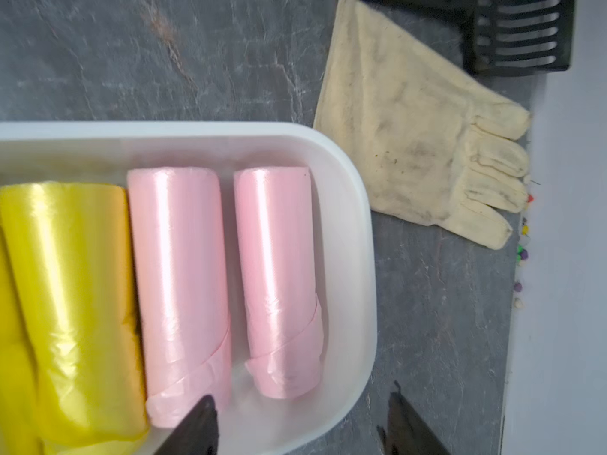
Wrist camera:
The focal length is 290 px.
### Scanning the photo from the right edge inward, does the yellow roll at pixel (64, 222) show up earlier than the pink roll at pixel (173, 195)?
no

### To touch the yellow roll at pixel (64, 222) and then the pink roll at pixel (173, 195), should the gripper travel to the left or right?
right

